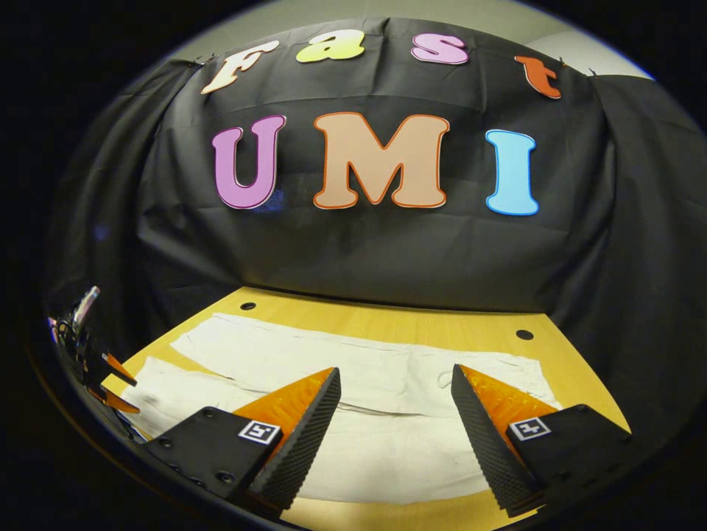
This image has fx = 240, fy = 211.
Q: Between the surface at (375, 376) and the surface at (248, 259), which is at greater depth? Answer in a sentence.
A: Between the surface at (375, 376) and the surface at (248, 259), the one lying at greater depth is the surface at (248, 259).
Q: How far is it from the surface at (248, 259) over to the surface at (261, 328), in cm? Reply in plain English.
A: Straight-line distance, the surface at (248, 259) to the surface at (261, 328): 30.2 centimeters.
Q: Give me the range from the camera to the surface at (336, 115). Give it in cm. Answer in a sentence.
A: From the viewpoint of this photo, the surface at (336, 115) is 55.7 centimeters away.
